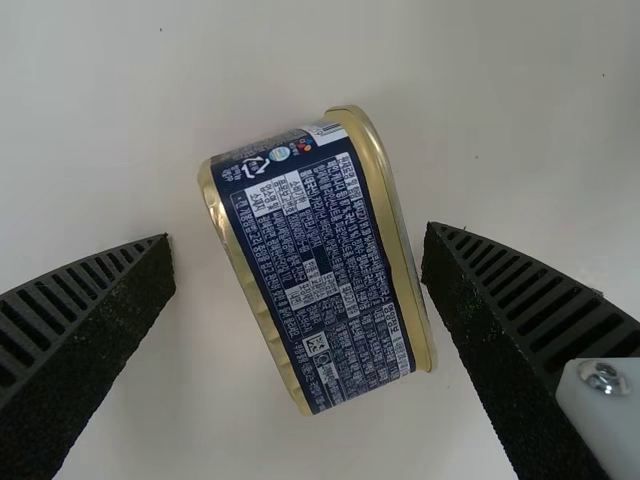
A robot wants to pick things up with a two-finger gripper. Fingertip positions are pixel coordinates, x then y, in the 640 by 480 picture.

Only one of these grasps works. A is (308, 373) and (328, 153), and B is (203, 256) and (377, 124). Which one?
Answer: B

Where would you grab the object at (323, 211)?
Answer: [[196, 302], [416, 206]]

